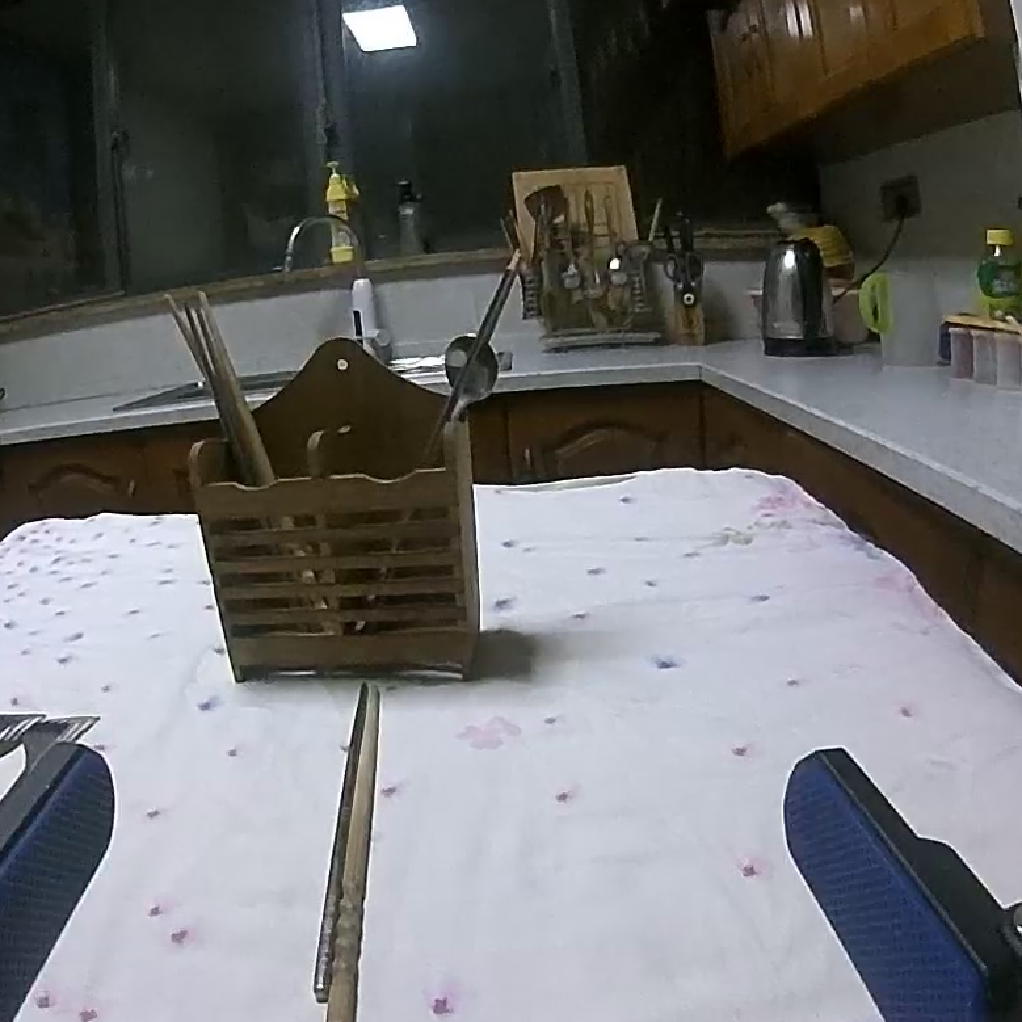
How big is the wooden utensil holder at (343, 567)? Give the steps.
Real size: about 19.2 cm
Edges: (324, 345), (342, 672)
Size in pixels = sqrt((342 - 324)^2 + (672 - 345)^2) = 327 px
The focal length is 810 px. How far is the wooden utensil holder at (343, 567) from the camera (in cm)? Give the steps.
Distance from the camera = focal length * real size / size in pixels = 810 * 19.2 / 327 = 47.6 cm
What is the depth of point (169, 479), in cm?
152.1
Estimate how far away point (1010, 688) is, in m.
0.338
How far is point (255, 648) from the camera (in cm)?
45.3
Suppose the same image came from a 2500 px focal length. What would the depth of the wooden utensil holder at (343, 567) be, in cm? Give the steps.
Distance from the camera = focal length * real size / size in pixels = 2500 * 19.2 / 327 = 146.8 cm
